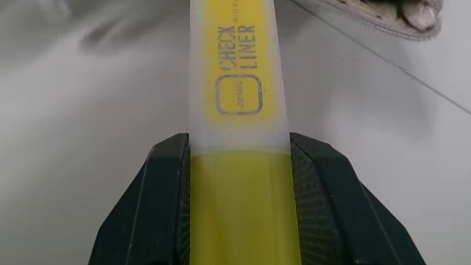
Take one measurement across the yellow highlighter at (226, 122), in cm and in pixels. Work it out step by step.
Physical span ≈ 2.4 cm
Opposite edges: (191, 122), (287, 122)
Span in pixels = 287 − 191 = 96 px
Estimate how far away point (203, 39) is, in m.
0.104
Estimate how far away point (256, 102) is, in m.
0.094
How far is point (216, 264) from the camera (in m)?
0.080
